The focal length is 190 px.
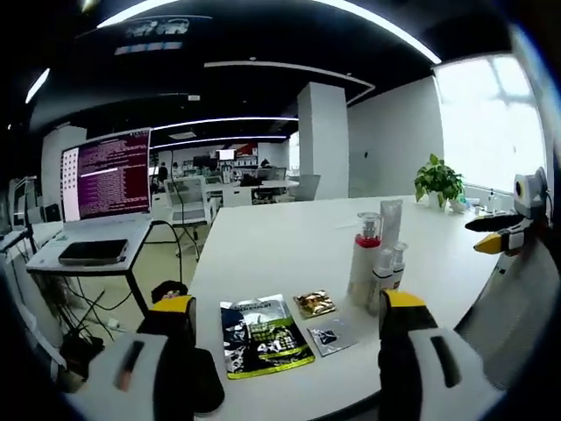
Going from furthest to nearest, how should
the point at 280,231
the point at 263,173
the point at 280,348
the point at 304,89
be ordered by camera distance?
the point at 263,173
the point at 304,89
the point at 280,231
the point at 280,348

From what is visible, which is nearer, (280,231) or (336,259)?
(336,259)

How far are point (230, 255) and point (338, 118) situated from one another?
331.8 cm

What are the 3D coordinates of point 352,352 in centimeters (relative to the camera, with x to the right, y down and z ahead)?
(9.8, 20.0, 19.1)

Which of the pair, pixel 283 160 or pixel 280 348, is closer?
pixel 280 348

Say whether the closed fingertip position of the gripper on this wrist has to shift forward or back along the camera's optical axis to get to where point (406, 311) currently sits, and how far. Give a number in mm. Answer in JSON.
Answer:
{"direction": "back", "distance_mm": 54}

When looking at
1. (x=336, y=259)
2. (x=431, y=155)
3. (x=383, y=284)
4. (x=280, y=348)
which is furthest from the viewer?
(x=431, y=155)

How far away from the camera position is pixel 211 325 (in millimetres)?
248

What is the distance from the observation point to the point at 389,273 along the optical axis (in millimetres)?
241

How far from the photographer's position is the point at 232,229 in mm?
746

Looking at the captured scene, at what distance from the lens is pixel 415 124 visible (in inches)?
86.45

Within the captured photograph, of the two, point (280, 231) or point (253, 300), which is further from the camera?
point (280, 231)

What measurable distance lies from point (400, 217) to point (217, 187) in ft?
9.327

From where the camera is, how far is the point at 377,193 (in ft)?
10.652

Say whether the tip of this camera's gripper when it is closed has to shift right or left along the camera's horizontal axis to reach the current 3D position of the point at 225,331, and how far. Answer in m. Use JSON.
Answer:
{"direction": "left", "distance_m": 0.089}

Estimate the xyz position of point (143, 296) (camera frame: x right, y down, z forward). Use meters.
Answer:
(-1.277, 0.783, 1.182)

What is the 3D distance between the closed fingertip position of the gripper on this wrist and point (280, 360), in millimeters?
166

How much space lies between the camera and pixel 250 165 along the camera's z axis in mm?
5171

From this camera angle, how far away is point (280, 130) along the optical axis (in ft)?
17.242

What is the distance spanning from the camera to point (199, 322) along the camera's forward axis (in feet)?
0.822

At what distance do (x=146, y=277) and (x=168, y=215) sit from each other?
0.752 metres

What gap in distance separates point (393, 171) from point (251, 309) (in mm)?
3355

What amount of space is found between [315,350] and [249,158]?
17.492 feet

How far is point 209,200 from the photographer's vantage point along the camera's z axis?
207.7cm

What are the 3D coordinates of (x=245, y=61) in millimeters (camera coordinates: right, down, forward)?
(-596, -2344, 2172)

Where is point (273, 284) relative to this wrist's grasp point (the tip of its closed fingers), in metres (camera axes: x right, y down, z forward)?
(-0.020, 0.108, 0.250)

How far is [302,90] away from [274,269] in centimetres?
372.1
